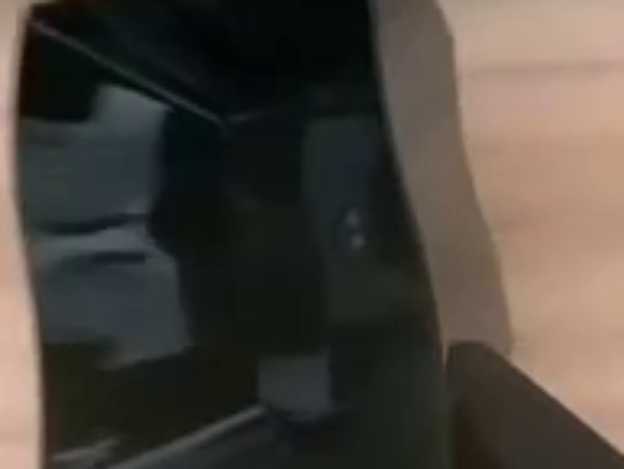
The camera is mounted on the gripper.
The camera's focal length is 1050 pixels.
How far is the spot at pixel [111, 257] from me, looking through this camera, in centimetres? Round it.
The distance between the lens and the spot at pixel [111, 257] is 18cm.

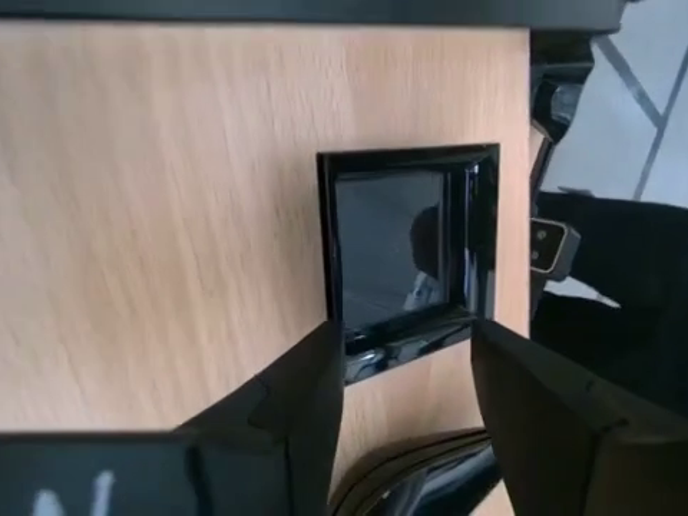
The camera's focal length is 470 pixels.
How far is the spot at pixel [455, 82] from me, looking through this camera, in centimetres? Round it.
The distance between the lens and the spot at pixel [455, 82] is 15cm.

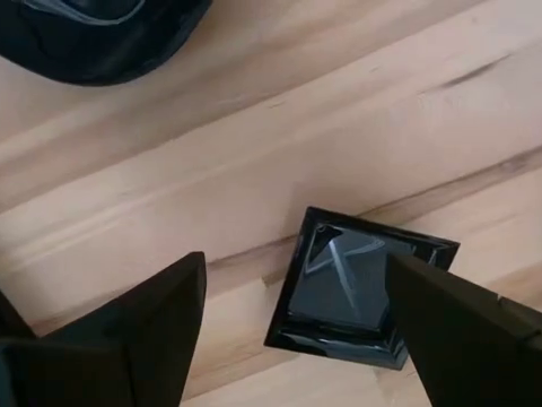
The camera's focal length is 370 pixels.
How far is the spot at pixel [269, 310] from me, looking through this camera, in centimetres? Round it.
The distance between the lens and the spot at pixel [269, 310] is 16cm.

